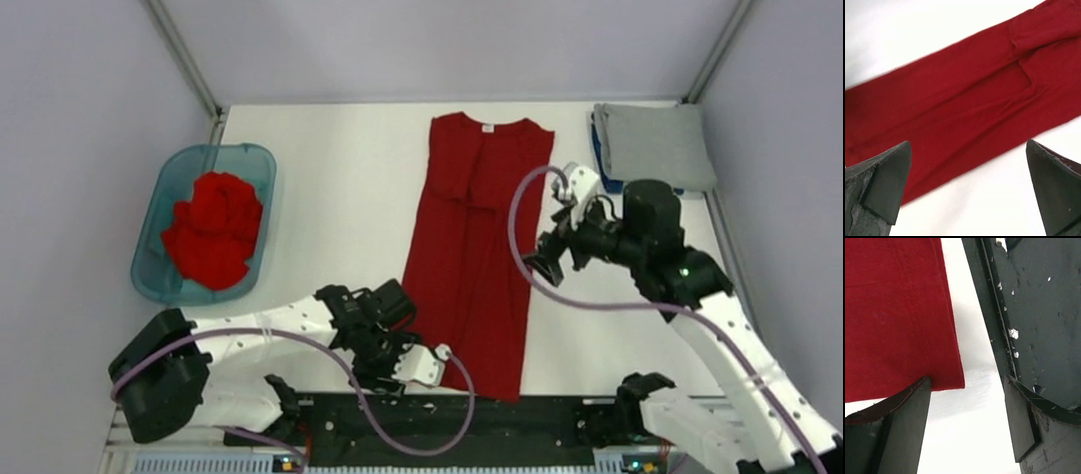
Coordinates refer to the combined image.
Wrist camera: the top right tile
Prompt: left/right distance from the fingertips to the shirt at pixel [979, 98]
In centimetres, please.
Response: The side-to-side move that centers the gripper on the shirt at pixel [979, 98] is 1.5 centimetres right.

Prompt: Going 10 centimetres along the direction the fingers point: short of the shirt at pixel [979, 98] still?
Response: Yep.

